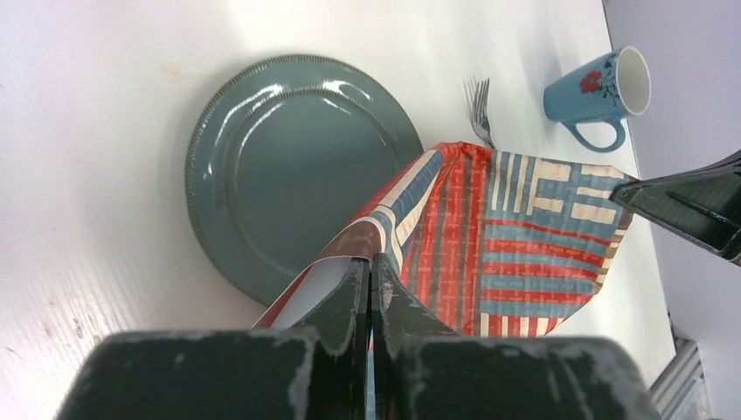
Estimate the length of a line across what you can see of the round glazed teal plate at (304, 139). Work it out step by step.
Actual size ≈ 20.3 cm
Opposite edges: (200, 241), (366, 75)
Apparent size = √((366 − 200)² + (241 − 75)²) = 235 px
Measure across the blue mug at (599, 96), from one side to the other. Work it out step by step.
Actual size ≈ 10.5 cm
Opposite edges: (583, 66), (624, 141)
Apparent size = √((624 − 583)² + (141 − 66)²) = 85 px
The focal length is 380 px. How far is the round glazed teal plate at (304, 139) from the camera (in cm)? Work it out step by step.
Distance = focal length × actual size / apparent size = 380 × 20.3 / 235 = 32.8 cm
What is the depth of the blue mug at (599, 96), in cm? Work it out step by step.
Distance = focal length × actual size / apparent size = 380 × 10.5 / 85 = 46.9 cm
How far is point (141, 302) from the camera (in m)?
0.265
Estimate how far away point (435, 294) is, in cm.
31.6
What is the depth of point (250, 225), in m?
0.299
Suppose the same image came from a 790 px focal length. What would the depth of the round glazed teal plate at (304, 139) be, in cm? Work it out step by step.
Distance = focal length × actual size / apparent size = 790 × 20.3 / 235 = 68.2 cm
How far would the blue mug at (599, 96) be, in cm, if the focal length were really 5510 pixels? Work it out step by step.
Distance = focal length × actual size / apparent size = 5510 × 10.5 / 85 = 680.6 cm
